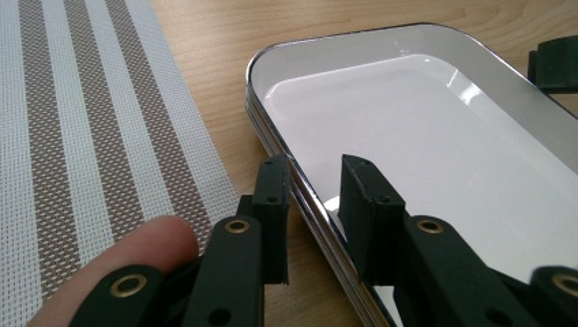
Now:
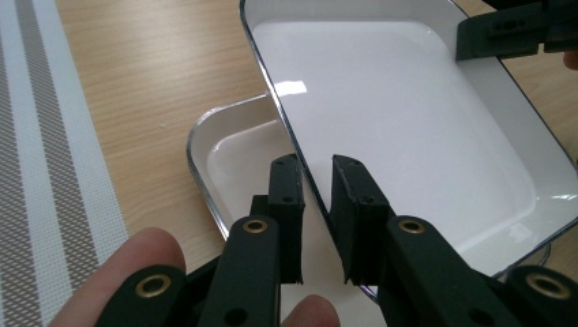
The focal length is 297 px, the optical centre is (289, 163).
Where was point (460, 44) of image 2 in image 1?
moved
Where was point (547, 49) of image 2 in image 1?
moved
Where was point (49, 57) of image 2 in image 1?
[135, 22]
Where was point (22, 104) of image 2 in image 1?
[114, 68]
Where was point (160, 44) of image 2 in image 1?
[245, 15]
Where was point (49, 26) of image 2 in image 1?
out of view
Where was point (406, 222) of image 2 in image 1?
on the gripper
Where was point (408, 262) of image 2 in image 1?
on the gripper
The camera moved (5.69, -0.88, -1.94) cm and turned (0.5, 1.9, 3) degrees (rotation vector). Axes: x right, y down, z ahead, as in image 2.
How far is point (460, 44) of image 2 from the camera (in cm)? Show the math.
Same point in image 1: it moved, so can't triangulate
Depth: about 18.4 cm
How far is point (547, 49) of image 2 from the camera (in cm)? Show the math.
Same point in image 1: it moved, so can't triangulate
Depth: about 17.3 cm
